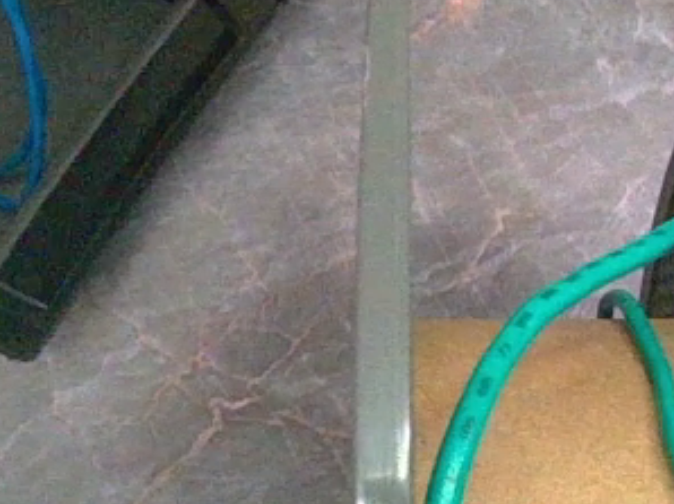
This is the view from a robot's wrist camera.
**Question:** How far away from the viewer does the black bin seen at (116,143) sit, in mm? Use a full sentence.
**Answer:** In this image, the depth of the black bin seen at (116,143) is roughly 236 mm.

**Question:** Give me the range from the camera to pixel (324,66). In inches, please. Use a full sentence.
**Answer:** The range from the camera to pixel (324,66) is 11.1 in.

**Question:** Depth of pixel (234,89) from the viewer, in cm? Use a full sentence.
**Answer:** Pixel (234,89) appears at a camera distance of 27.9 cm.

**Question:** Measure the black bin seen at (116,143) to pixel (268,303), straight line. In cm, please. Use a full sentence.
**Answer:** distance from the black bin seen at (116,143) to pixel (268,303) is roughly 6.9 cm

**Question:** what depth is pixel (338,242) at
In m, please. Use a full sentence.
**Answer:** Pixel (338,242) appears at a camera distance of 0.278 m.

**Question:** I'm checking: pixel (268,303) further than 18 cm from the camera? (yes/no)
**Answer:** Yes

